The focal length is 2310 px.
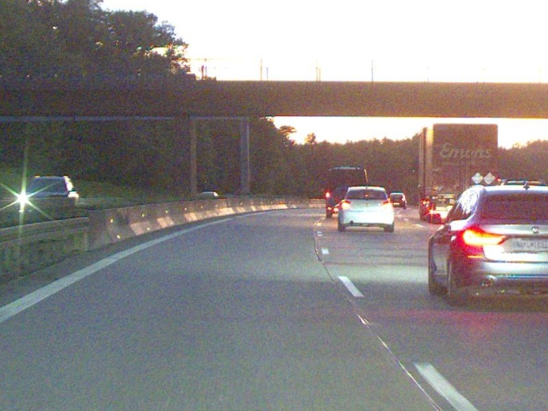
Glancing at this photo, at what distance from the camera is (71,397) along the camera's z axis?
601 inches

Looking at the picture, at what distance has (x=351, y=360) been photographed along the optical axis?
61.0 ft

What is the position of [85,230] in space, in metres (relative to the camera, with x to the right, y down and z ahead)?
(-3.74, 0.50, 45.76)

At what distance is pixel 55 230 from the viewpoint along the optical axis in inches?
1511

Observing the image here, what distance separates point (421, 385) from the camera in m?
16.5

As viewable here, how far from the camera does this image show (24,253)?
3727 centimetres

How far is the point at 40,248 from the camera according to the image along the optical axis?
3964 cm

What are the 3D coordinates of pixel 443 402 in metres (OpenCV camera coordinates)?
(1.12, 1.30, 15.27)

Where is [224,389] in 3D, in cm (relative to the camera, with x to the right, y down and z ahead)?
(-35, 127, 1604)

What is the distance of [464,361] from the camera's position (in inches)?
741

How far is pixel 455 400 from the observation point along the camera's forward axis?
15530 millimetres

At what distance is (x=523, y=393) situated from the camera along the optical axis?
16.2 m
